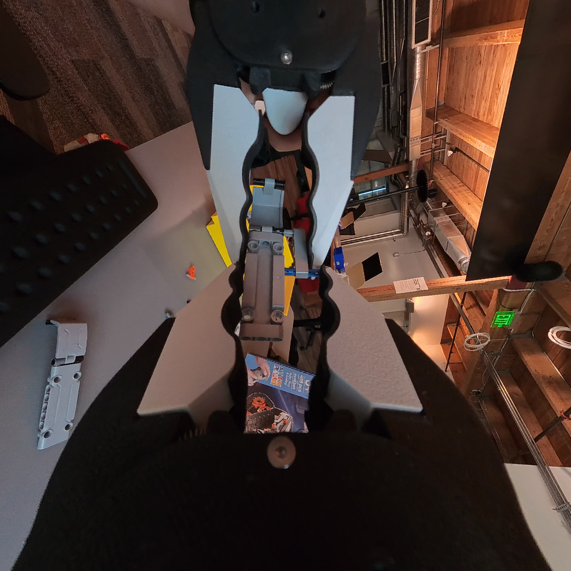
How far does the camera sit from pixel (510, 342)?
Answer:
Roughly 4079 millimeters.
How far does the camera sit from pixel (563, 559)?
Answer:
Roughly 2700 millimeters.
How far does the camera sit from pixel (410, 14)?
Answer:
Roughly 4494 millimeters.
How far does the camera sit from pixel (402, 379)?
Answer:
Roughly 69 millimeters.
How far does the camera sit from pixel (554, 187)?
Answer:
Roughly 2407 millimeters.
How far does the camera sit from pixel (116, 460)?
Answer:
Roughly 52 millimeters.
